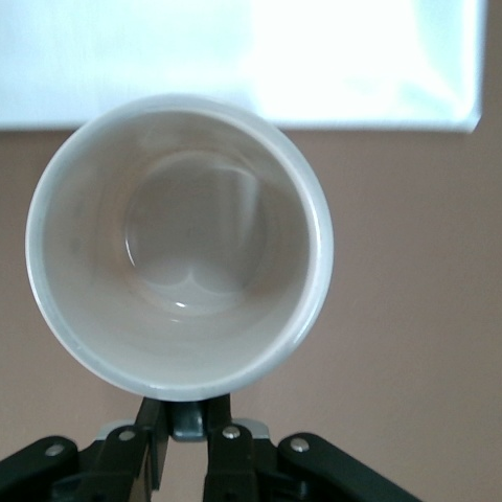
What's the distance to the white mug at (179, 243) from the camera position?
~20.5 cm.
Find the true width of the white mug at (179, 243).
~9.5 cm.
